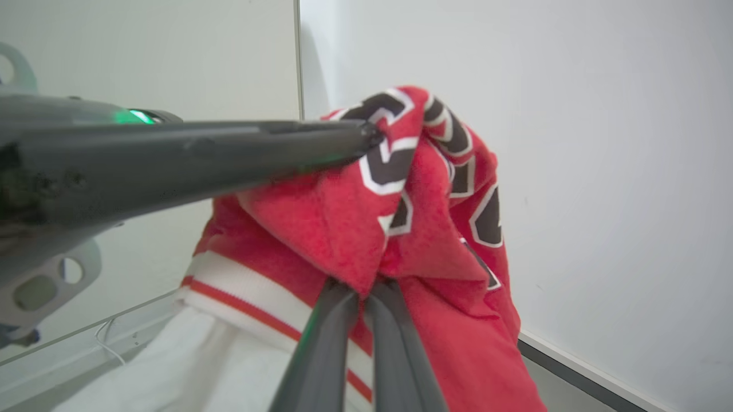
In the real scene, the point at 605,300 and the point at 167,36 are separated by 97.0 centimetres, point to point.
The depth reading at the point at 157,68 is 50.8 centimetres.
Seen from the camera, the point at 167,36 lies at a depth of 50.1 centimetres.
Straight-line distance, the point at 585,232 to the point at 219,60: 80.7 centimetres.
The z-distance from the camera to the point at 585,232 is 51.5 centimetres.
